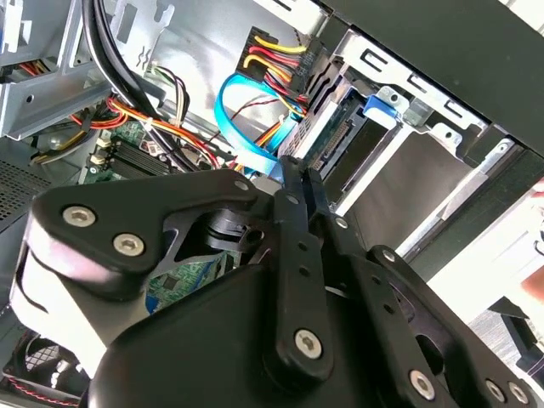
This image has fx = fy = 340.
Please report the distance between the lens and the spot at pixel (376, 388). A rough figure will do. Around 7 cm
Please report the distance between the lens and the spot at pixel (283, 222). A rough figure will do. Around 10 cm
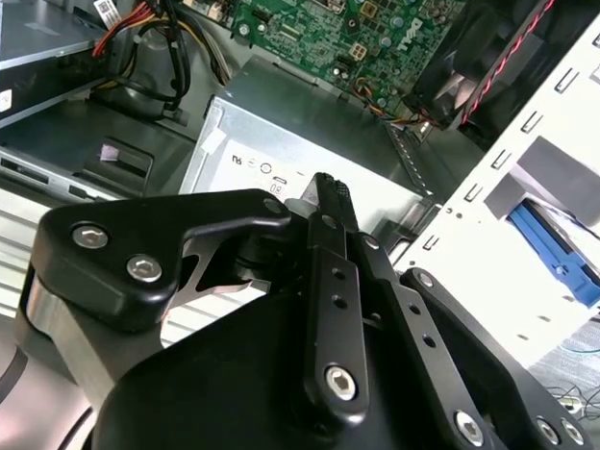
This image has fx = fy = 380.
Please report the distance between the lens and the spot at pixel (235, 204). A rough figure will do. Around 11 cm
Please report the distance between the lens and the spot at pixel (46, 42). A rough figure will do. Around 24 cm
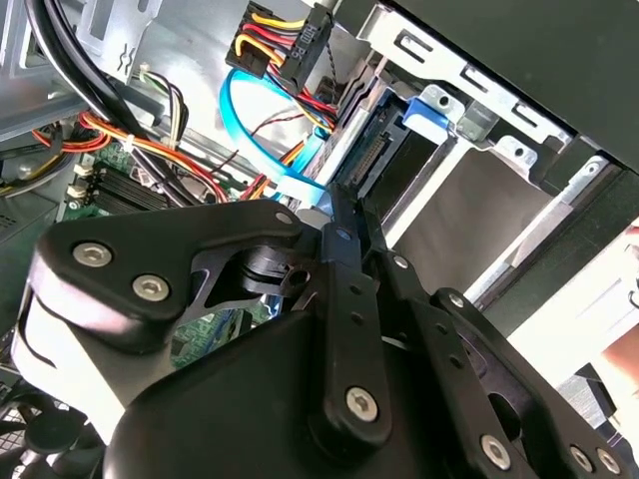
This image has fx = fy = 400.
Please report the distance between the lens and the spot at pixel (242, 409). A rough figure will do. Around 6 cm
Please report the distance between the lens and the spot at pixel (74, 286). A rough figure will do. Around 7 cm
